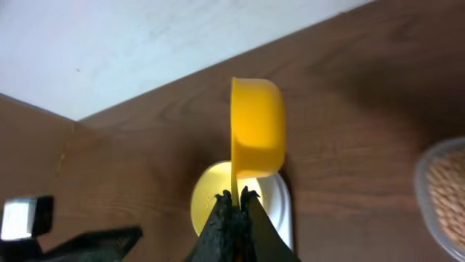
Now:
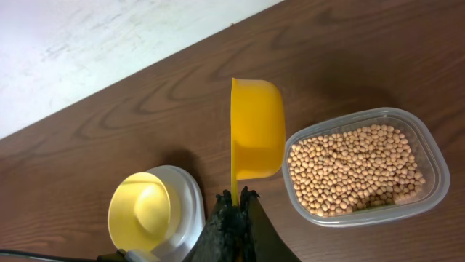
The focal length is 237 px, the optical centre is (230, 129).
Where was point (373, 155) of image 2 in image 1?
out of view
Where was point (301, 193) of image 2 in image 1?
[450, 223]
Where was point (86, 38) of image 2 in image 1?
[186, 21]
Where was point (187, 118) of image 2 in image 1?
hidden
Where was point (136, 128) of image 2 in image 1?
[220, 116]
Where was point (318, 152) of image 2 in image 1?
out of view
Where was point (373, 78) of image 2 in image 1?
out of view
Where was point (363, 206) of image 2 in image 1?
out of view
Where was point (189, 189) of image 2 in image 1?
[279, 189]
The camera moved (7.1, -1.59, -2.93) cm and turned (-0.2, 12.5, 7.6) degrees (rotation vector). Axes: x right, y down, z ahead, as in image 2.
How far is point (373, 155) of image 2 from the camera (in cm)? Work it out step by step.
Same point in image 1: out of view, so can't triangulate
Estimated depth ≈ 27.9 cm
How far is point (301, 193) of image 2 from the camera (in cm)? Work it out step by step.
Same point in image 1: (450, 223)
Lens distortion: small
With the camera's turn undone = (450, 223) rotated by (0.2, -12.5, -7.6) degrees = (377, 185)
Shift in x = 377 - 301 = 76 px
Pixels from centre = 377 - 230 = 147 px
Depth = (focal length × move right - pixels from centre × move ahead) / shift = (237 × 7.1 - 147 × (-2.93)) / 76 = (1682.7 - (-430.71)) / 76 = 2113.41 / 76 = 27.8 cm
